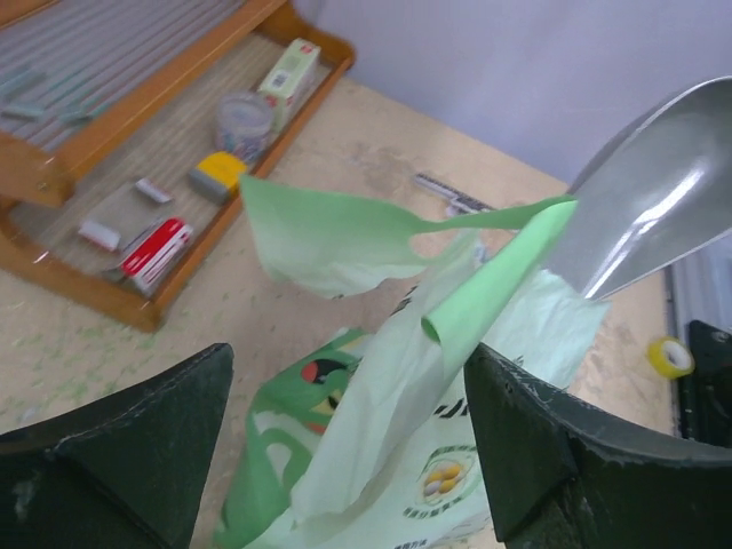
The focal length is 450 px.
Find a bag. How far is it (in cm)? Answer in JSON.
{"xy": [390, 479], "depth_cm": 18.1}
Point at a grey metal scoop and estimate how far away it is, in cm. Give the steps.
Pixel: (654, 191)
Edges: (618, 134), (682, 256)
Size in the image = sqrt((682 - 618)^2 + (256 - 134)^2) = 138 px
True size ≈ 7.6 cm
Distance = focal length * true size / size in the image = 450 * 7.6 / 138 = 24.8 cm
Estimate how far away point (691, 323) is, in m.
0.566
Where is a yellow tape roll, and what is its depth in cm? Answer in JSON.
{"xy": [669, 357], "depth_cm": 52.2}
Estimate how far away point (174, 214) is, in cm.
44.6
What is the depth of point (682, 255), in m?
0.237
